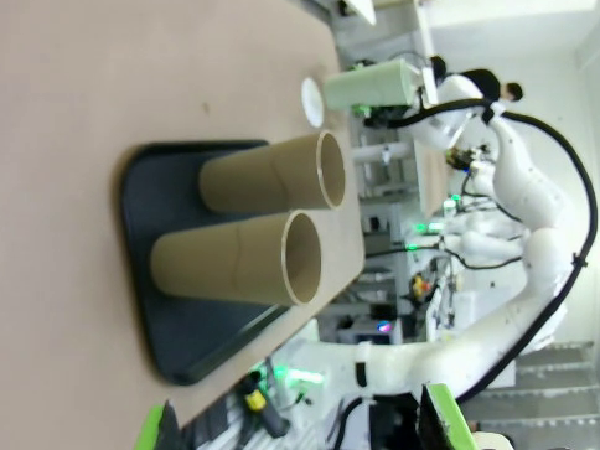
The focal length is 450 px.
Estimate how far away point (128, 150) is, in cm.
43.4
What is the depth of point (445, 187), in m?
2.812
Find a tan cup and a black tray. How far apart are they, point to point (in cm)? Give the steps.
Tan cup: at (263, 259), depth: about 37.1 cm
Black tray: at (195, 336), depth: about 50.6 cm
Gap in the image plane: about 12.4 cm
Depth gap = 50.6 - 37.1 = 13.5 cm
Straight-line distance = sqrt(gap in the image plane^2 + depth gap^2) = sqrt(12.4^2 + 13.5^2) = 18.3 cm
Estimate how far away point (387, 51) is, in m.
3.552
